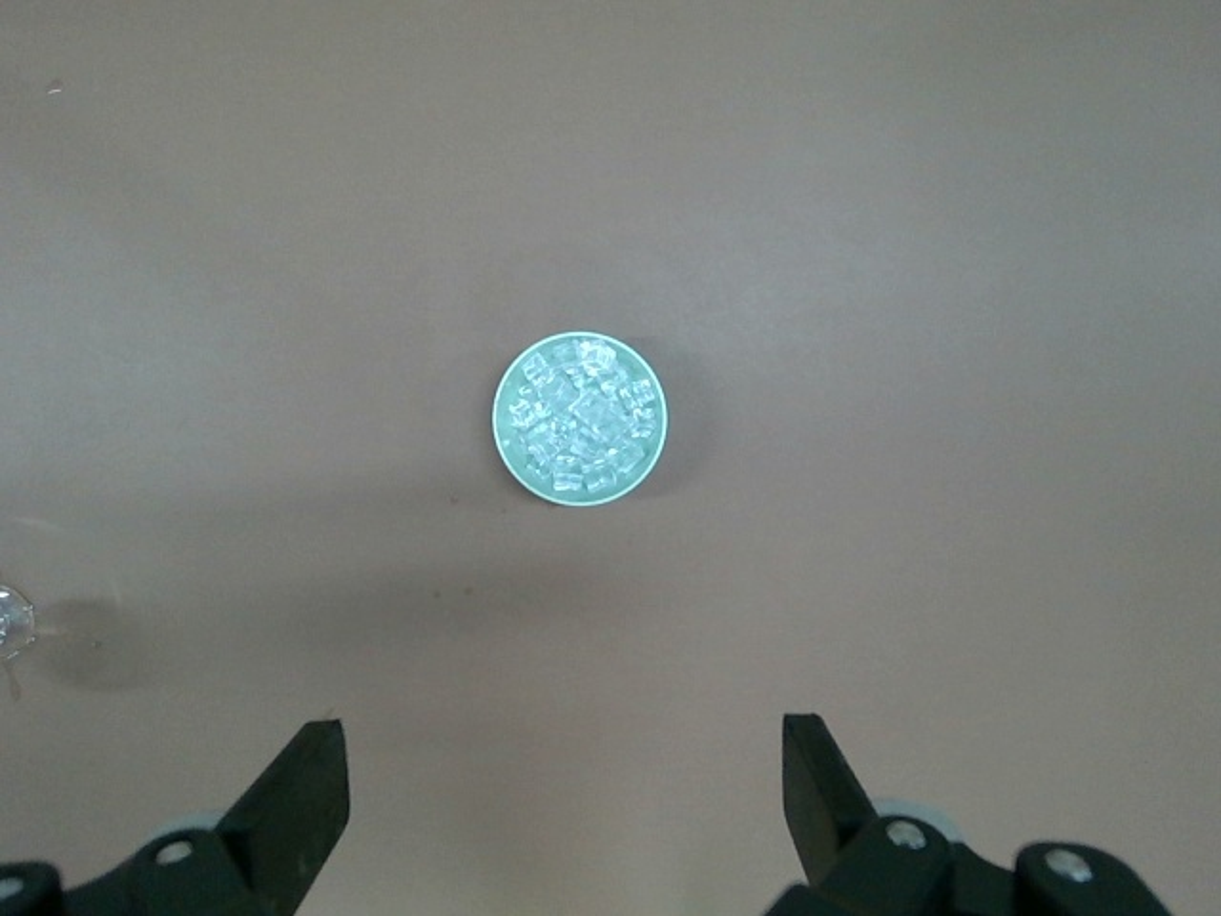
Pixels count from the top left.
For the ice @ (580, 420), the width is 12 centimeters.
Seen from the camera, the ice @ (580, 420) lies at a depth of 58 centimeters.
